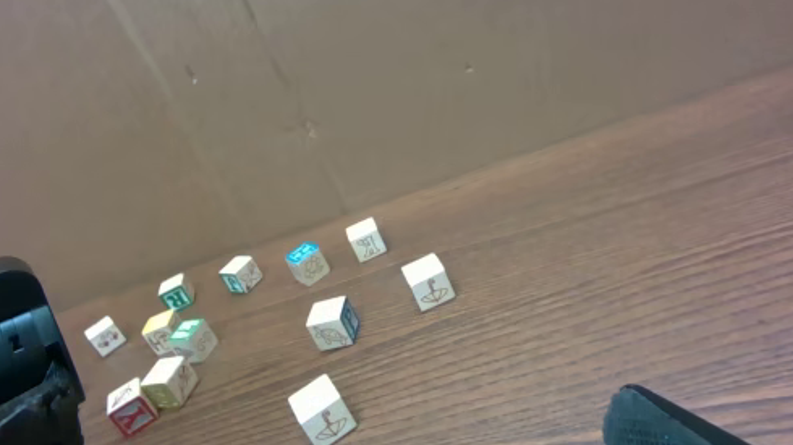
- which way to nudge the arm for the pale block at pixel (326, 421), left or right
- Easy: left.
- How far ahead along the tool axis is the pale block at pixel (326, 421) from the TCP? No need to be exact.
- The pale block at pixel (326, 421) is 0.18m ahead.
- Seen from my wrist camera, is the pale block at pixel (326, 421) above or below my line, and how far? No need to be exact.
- Around 0.18m down, I think.
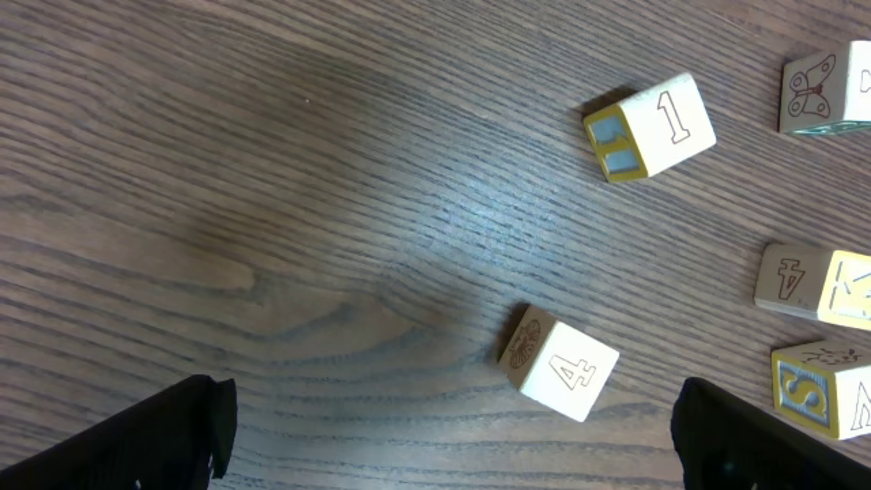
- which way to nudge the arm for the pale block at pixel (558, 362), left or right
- Easy: right.
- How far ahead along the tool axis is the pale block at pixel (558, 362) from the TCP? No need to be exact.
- The pale block at pixel (558, 362) is 0.06m ahead.
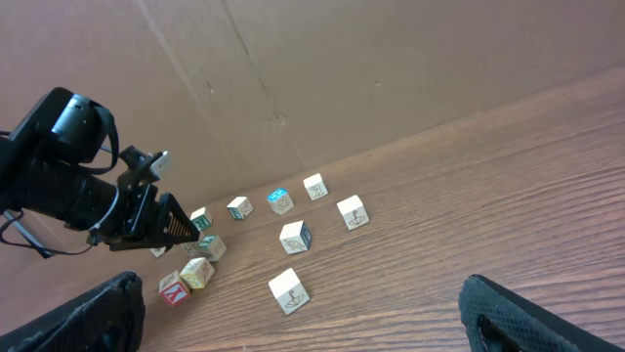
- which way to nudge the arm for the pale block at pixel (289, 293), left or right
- Easy: left.
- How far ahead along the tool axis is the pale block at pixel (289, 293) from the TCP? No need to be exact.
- The pale block at pixel (289, 293) is 0.18m ahead.
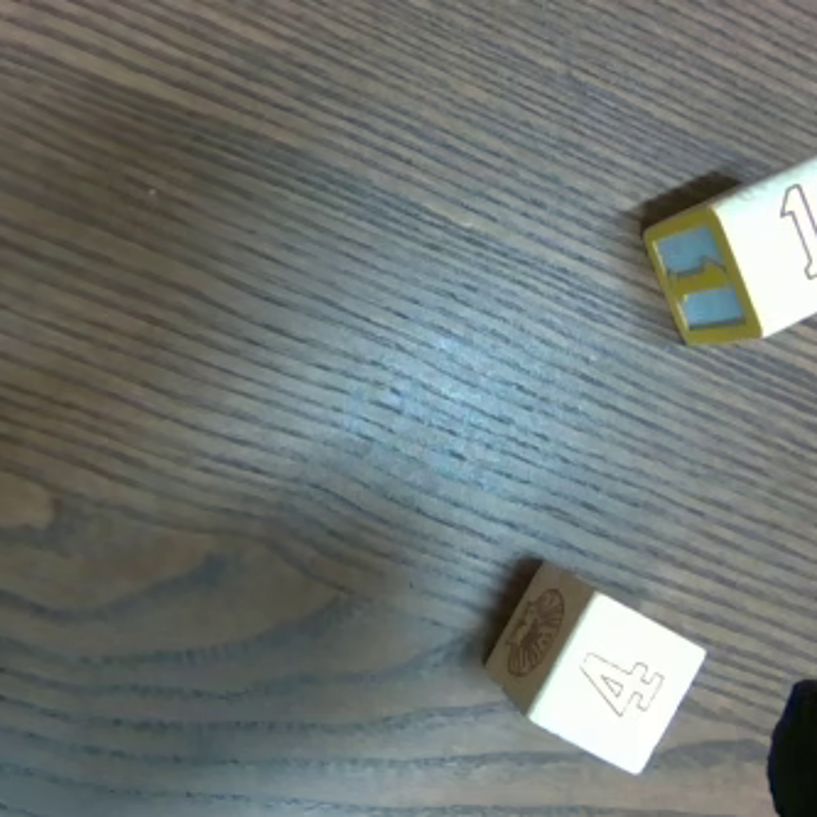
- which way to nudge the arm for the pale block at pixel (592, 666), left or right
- Easy: right.
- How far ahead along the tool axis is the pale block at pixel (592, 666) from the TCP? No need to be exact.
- The pale block at pixel (592, 666) is 0.06m ahead.
